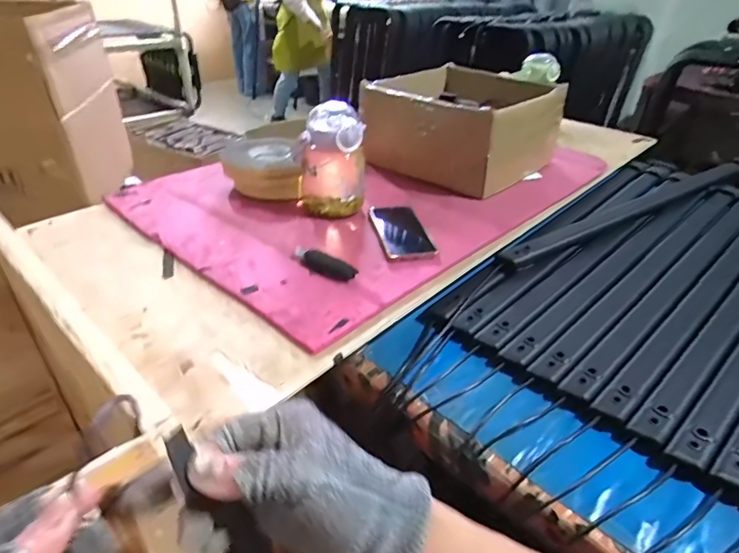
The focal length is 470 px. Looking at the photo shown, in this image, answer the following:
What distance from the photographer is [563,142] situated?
4.217 feet

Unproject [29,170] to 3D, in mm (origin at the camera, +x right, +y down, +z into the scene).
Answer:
(-776, -243, 1082)

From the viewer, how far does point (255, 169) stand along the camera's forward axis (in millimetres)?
801

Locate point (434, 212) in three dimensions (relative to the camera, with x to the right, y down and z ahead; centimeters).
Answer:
(11.6, -11.6, 85.0)

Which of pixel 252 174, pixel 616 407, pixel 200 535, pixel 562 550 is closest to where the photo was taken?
pixel 200 535

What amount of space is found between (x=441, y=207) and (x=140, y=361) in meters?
0.550

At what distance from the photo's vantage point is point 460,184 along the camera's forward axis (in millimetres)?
905

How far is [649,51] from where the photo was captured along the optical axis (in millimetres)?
2354

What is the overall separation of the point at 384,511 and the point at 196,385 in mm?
325

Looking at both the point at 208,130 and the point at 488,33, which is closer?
the point at 488,33

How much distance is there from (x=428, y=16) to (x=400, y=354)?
84.87 inches

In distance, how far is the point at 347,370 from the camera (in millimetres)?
617

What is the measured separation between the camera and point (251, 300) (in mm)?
617

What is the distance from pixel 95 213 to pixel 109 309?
29.7 centimetres

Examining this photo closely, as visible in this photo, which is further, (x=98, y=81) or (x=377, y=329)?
(x=98, y=81)

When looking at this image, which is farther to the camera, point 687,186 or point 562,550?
point 687,186

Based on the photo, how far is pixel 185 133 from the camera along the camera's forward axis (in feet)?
7.943

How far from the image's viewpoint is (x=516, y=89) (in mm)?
992

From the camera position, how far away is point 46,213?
1.141m

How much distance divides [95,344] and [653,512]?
0.558m

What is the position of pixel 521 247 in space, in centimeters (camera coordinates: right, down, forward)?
(24.8, -4.7, 77.3)

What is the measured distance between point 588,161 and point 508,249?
435 mm

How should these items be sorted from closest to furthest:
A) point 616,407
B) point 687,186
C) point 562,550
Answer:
point 562,550 < point 616,407 < point 687,186
